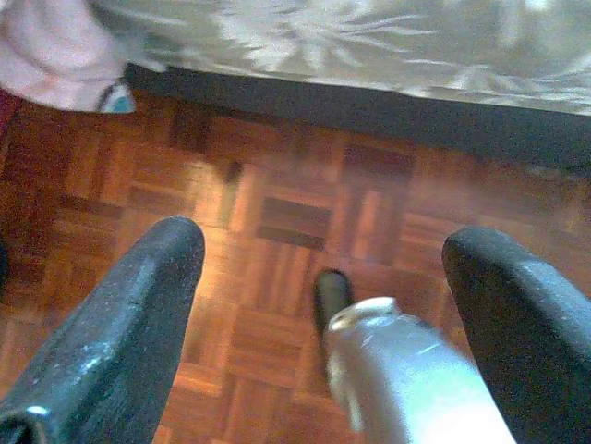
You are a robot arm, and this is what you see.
**Which is more close to camera, the point at x=496, y=61 or the point at x=464, y=179?**
point at x=496, y=61

**Compute the depth of the parquet floor @ x=138, y=166 in camera coordinates. [inches] Digits only.**
28.5

**The point at x=274, y=261 or the point at x=568, y=80: which one is nearer the camera?**
point at x=568, y=80

**Can you estimate how far the point at x=280, y=339 is from the parquet floor @ x=138, y=166? [inches] Digits only.**
17.0

**Depth reading at the point at x=83, y=286? [inches] Digits only.**
29.0

**Could you estimate how far the point at x=158, y=189 is from the camera? [inches] Digits only.**
28.3

